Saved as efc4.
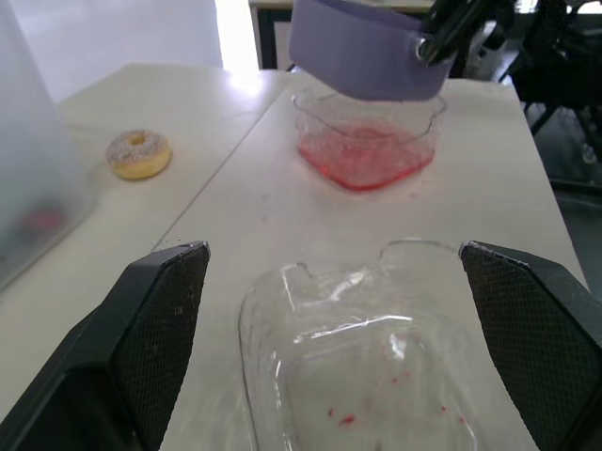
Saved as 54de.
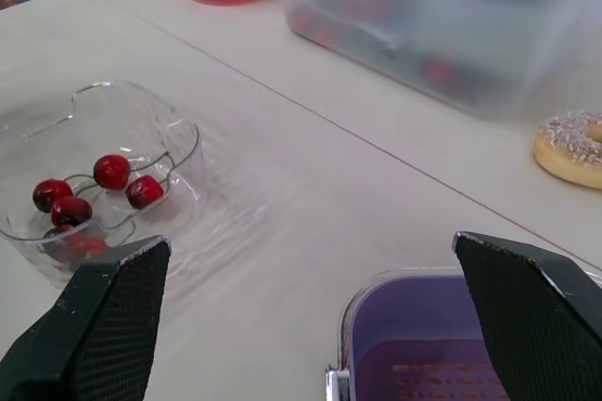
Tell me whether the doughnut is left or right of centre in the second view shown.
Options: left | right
right
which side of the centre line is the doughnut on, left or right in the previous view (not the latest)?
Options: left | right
left
